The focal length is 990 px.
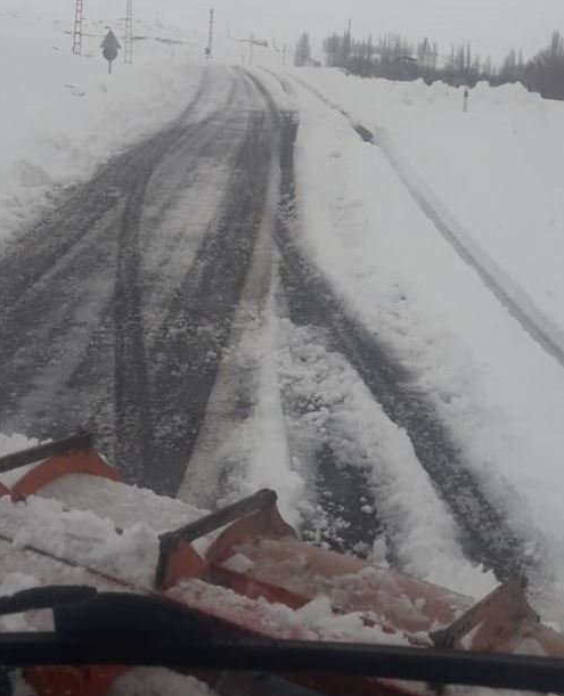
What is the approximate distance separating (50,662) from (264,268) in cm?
778

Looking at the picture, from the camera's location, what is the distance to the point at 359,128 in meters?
20.4

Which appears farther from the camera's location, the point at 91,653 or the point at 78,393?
the point at 78,393

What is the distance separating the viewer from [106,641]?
1.58 metres

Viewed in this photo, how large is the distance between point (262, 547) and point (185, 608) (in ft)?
1.99

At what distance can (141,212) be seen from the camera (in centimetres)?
1165

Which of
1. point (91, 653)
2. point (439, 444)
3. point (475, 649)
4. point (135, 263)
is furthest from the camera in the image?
point (135, 263)

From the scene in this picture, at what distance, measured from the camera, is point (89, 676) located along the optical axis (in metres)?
2.20

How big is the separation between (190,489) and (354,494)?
81 cm

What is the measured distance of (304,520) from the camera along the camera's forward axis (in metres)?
4.65

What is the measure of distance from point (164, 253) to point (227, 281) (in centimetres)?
124

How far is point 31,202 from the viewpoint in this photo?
11.6 metres

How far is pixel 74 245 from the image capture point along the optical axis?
9.86 metres

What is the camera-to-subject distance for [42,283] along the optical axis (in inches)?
335

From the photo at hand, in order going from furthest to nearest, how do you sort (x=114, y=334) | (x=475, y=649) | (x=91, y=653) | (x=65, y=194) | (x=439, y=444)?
(x=65, y=194), (x=114, y=334), (x=439, y=444), (x=475, y=649), (x=91, y=653)

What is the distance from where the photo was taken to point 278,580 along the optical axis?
8.80ft

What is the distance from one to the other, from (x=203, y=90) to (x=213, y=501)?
28092 millimetres

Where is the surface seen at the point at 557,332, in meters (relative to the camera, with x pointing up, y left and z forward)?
(0.13, -2.17, 7.82)

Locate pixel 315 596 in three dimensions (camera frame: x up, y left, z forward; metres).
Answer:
(-0.64, -0.09, 2.60)

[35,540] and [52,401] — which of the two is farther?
[52,401]

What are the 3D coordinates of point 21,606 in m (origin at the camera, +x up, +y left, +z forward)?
(-0.43, 0.43, 1.66)

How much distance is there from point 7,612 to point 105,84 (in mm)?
27264
